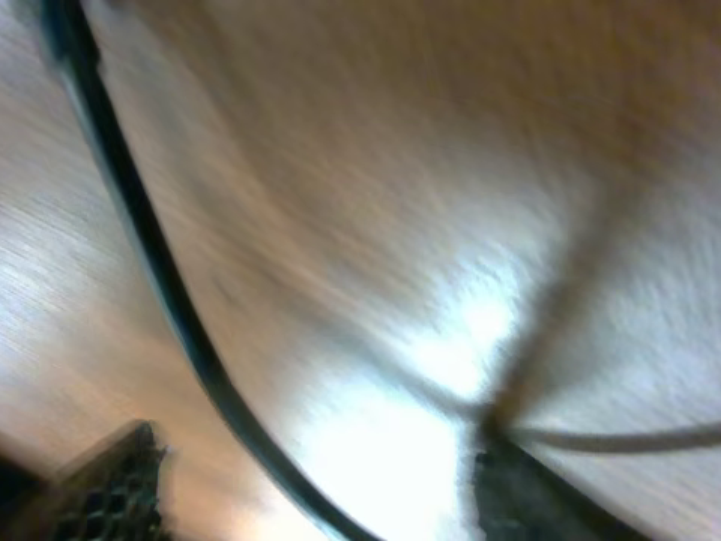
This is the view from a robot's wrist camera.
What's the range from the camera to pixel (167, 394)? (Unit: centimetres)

Pixel (167, 394) sits about 11.2 cm away.

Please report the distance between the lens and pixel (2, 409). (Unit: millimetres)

Around 137 mm.

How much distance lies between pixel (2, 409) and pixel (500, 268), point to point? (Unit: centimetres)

14.9 cm or so.

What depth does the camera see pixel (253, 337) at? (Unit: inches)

3.7 in or so.

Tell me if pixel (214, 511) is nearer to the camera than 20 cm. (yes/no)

yes

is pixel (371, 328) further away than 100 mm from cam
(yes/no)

no

